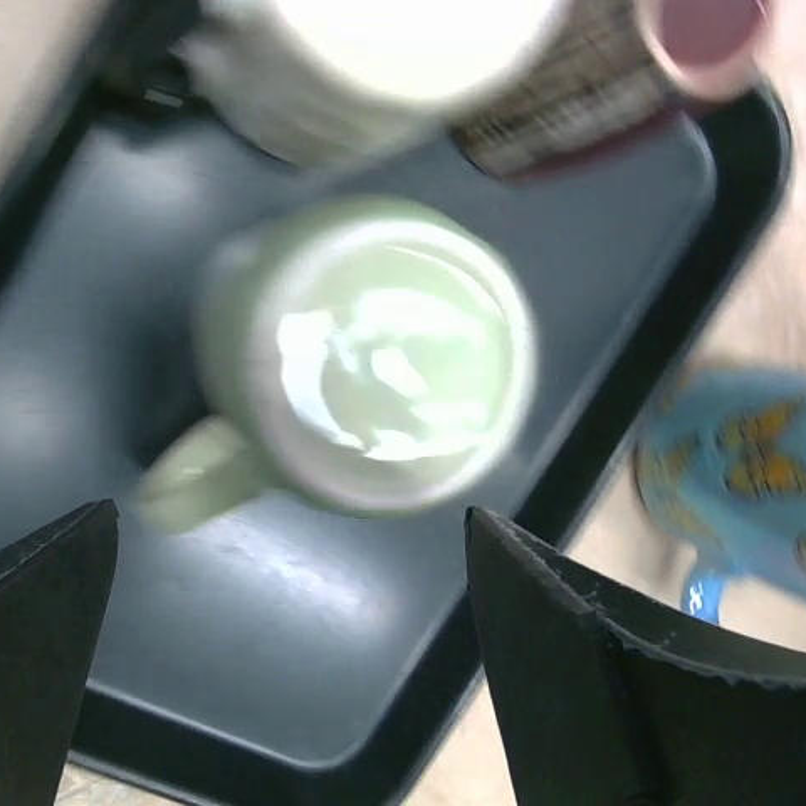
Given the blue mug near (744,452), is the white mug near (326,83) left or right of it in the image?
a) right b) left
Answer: b) left
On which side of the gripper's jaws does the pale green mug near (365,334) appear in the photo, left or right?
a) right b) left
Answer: a) right
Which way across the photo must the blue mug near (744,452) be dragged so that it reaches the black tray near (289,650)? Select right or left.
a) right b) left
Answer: b) left
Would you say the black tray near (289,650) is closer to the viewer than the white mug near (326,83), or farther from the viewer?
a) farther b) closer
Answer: a) farther
